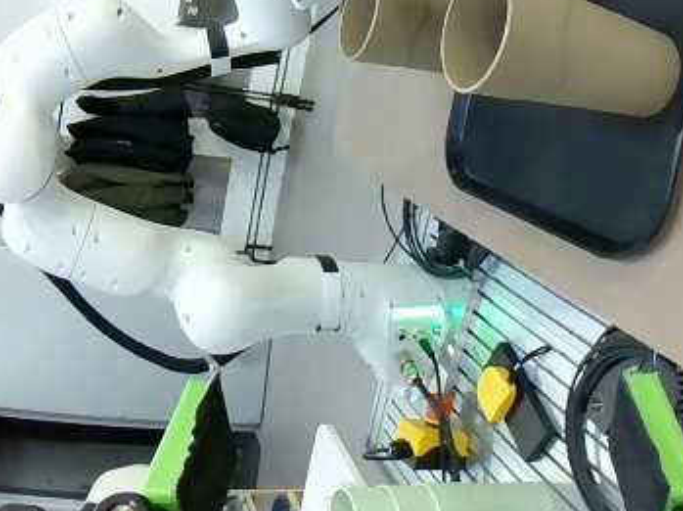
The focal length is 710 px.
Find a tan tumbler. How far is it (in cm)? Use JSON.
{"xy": [523, 40], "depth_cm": 41.2}
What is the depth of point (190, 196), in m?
3.994
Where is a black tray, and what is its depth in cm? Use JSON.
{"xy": [588, 177], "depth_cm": 57.1}
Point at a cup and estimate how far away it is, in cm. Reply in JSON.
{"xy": [392, 24], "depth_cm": 62.3}
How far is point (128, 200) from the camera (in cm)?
380.1
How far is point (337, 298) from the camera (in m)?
0.976
